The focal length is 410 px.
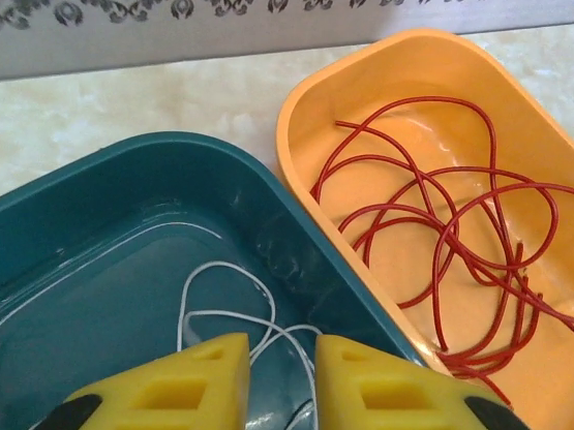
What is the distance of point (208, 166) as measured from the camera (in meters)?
0.181

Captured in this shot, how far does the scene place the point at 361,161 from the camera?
264 mm

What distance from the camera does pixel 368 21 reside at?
294mm

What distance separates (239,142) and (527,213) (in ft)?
0.637

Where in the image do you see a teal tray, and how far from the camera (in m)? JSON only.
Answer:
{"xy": [161, 146], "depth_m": 0.167}

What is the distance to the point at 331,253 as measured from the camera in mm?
169

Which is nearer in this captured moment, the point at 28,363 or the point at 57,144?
the point at 28,363

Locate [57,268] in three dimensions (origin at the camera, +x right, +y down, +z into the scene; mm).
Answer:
(-109, 25, 190)

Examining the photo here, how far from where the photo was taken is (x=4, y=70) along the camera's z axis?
0.222m

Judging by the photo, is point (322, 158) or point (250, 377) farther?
point (322, 158)

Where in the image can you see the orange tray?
(297, 141)

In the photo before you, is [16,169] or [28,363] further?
[16,169]

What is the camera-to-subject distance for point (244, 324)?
0.210 metres

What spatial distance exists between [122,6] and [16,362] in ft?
0.602

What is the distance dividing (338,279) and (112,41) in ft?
0.616

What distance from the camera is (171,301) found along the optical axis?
20.5 centimetres

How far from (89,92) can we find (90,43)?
0.091ft

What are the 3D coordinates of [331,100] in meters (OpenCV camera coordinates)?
(0.025, -0.064, 0.228)

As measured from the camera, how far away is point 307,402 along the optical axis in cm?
20.3
